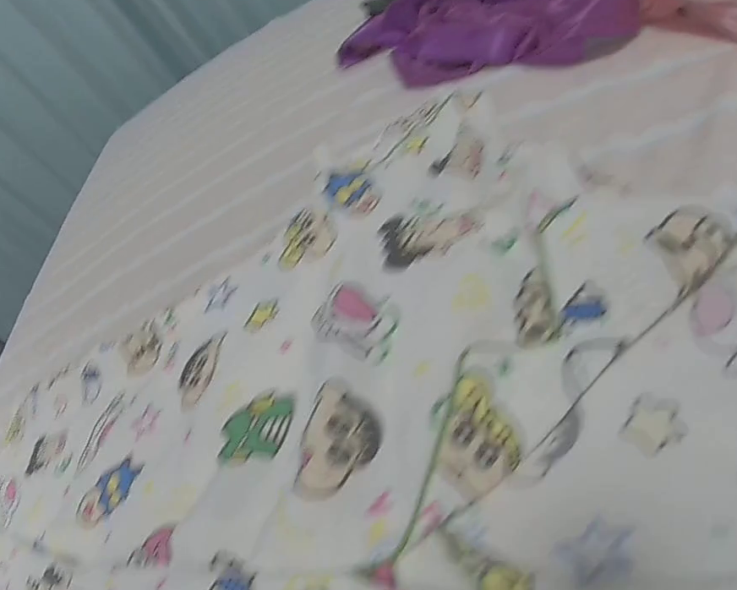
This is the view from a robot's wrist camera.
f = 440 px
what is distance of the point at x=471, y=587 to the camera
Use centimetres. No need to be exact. 13 cm
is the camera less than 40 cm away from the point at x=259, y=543 yes
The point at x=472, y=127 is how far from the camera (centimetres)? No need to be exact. 30 cm
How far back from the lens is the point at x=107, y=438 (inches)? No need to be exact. 10 in
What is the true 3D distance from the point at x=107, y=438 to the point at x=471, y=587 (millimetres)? 264 mm
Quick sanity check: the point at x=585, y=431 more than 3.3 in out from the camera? yes
